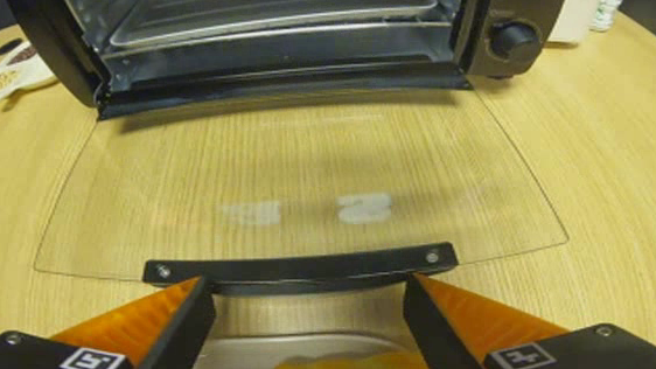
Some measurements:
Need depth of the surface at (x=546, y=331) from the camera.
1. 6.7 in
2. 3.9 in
2. 3.9 in
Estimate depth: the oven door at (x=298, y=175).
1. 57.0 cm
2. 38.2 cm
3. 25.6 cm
3. 25.6 cm
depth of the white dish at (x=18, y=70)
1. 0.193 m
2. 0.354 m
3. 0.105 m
2. 0.354 m
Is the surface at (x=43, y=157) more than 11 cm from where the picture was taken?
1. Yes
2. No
1. Yes
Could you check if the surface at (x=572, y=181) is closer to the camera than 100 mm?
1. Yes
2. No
2. No
